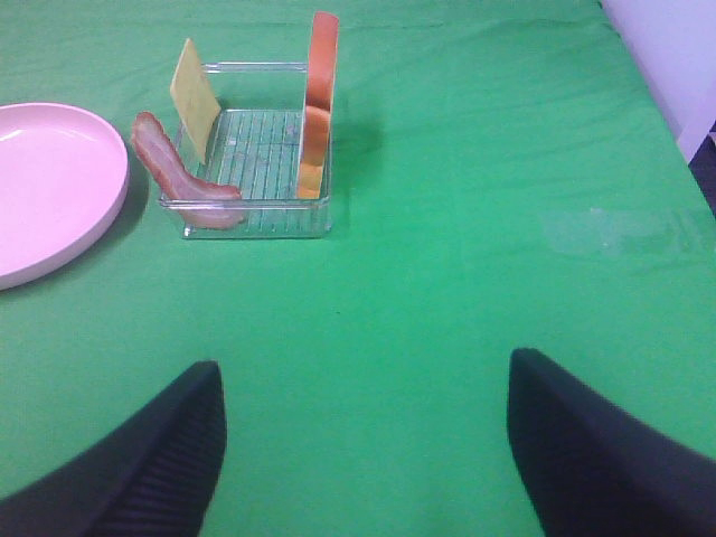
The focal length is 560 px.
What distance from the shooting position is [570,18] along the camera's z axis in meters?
0.679

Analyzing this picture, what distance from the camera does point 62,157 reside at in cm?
50.8

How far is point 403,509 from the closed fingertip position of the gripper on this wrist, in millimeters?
243

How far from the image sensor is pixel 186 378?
0.343 ft

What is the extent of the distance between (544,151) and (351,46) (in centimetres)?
25.3

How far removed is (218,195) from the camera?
45.1 centimetres

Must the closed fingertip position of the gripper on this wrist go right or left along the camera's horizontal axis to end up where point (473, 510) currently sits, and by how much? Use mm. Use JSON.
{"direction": "right", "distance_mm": 67}

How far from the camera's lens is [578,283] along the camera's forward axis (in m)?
0.433

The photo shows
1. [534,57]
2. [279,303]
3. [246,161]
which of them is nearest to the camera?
[279,303]

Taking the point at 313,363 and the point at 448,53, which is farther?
the point at 448,53

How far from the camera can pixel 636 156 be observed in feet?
1.728

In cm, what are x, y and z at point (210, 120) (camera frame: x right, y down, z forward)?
(-14.3, -12.5, 54.6)

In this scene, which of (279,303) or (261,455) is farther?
(279,303)

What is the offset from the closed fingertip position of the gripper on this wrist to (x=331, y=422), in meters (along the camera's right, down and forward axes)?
(-0.017, 0.081, 0.242)

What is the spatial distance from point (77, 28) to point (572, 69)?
0.561 meters

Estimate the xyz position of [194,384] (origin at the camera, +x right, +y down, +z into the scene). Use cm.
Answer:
(-3.0, 2.5, 10.2)

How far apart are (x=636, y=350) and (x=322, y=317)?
0.732 ft

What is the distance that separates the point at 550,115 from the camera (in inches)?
22.18

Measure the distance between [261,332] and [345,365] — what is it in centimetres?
6.6

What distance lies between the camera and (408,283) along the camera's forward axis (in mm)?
432

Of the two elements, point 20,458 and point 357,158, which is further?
point 357,158

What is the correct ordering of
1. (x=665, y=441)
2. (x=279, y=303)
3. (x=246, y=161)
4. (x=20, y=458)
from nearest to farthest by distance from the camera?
(x=665, y=441)
(x=20, y=458)
(x=279, y=303)
(x=246, y=161)

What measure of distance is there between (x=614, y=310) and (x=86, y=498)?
1.360ft

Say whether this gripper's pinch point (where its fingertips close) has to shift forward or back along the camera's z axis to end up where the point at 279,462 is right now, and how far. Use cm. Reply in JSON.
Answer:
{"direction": "forward", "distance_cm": 22.5}

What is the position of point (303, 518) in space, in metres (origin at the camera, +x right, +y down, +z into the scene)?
(-0.032, 0.156, 0.326)

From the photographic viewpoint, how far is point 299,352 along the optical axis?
0.393 meters

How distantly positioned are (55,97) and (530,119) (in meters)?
0.479
